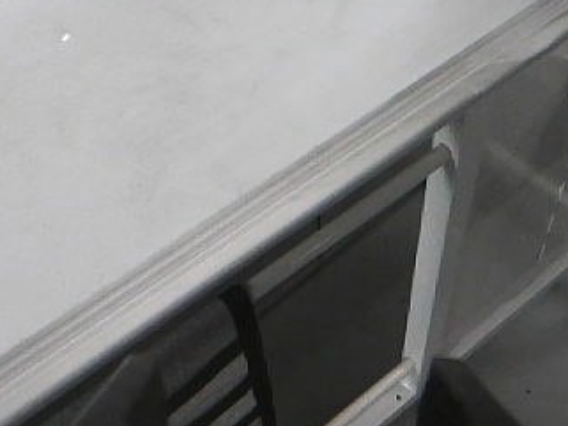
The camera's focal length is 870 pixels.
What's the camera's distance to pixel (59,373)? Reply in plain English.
The depth is 275mm.
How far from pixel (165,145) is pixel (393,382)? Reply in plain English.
The distance is about 442mm.
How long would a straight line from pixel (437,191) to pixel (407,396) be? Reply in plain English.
Straight line: 270mm.
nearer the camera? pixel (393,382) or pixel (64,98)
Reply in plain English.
Pixel (64,98), by the look of it.
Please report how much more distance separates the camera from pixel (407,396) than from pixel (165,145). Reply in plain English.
425mm more distance.
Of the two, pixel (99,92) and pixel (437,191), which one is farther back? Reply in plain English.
My answer is pixel (437,191).
